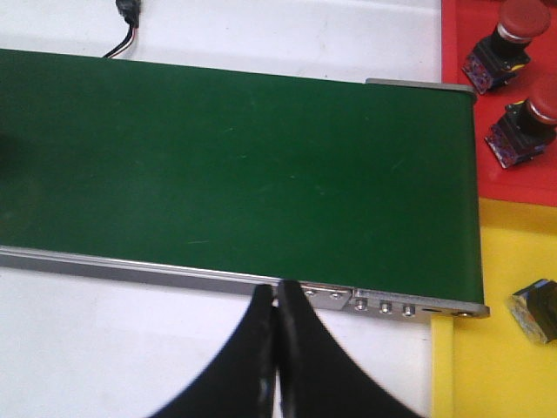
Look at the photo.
Side of the yellow tray at (490,374) the gripper is on (as seen in the image): left
To come in line with the gripper, the red tray at (528,182) has to travel across the image to the left.
With the camera unmoved, the horizontal direction the red button at (542,97) must move in to be centred is left.
Considering only the image's vertical axis, the way the red button at (542,97) lies from the red tray at (528,182) is up.
Vertical direction of the red tray at (528,182) from the yellow tray at (490,374) in the frame: up
